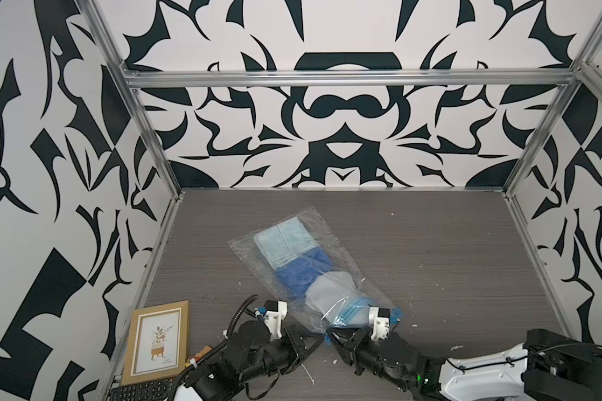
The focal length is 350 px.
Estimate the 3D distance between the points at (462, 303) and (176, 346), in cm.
75.3
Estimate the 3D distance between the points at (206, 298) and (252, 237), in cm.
21.9
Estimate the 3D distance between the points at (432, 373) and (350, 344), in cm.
16.1
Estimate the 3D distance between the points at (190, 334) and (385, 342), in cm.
52.7
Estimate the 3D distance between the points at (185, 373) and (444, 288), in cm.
69.4
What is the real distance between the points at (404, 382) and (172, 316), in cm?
60.7
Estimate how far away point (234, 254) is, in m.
1.032
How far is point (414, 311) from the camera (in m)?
0.952
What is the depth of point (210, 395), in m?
0.580
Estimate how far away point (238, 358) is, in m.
0.591
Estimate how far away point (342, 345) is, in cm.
74.1
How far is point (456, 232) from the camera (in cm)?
112.2
